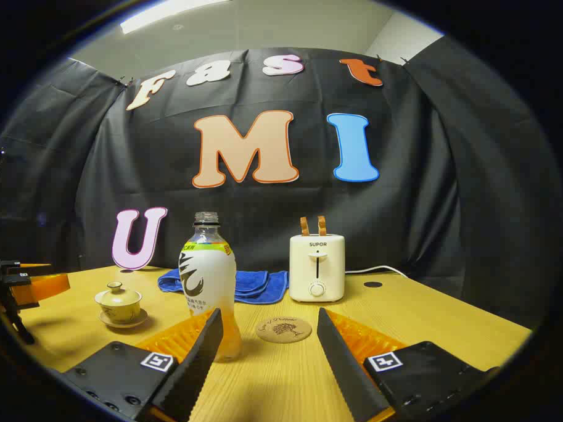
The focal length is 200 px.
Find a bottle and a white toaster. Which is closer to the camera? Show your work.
Bottle: at (206, 263), depth: about 17.3 cm
White toaster: at (315, 250), depth: about 38.1 cm
Comparison: 17.3 < 38.1
Closer: bottle
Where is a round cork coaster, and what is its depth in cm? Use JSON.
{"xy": [285, 329], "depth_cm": 28.5}
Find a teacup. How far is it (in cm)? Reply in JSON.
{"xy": [118, 300], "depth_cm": 22.8}
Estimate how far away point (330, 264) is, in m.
0.377
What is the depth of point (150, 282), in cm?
50.3
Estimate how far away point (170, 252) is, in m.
0.689
